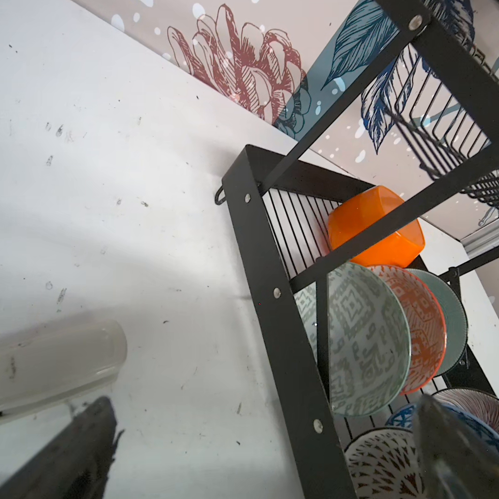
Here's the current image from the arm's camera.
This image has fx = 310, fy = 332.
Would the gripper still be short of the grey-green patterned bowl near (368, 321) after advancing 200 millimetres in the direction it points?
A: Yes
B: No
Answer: B
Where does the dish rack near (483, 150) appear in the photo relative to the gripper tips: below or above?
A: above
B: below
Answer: A
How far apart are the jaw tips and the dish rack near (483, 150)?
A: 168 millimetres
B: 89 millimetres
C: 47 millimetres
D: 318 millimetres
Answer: A
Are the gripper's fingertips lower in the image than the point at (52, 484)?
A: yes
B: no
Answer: B
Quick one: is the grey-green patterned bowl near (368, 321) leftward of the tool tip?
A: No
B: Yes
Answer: A
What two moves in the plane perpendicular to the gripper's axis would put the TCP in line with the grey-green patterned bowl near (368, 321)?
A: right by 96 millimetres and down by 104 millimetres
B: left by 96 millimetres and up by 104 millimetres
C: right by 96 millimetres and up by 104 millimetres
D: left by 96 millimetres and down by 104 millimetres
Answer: A
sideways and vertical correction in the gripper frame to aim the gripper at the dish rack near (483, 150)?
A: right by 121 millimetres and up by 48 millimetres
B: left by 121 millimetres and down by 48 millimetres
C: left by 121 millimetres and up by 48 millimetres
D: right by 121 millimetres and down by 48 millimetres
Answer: A
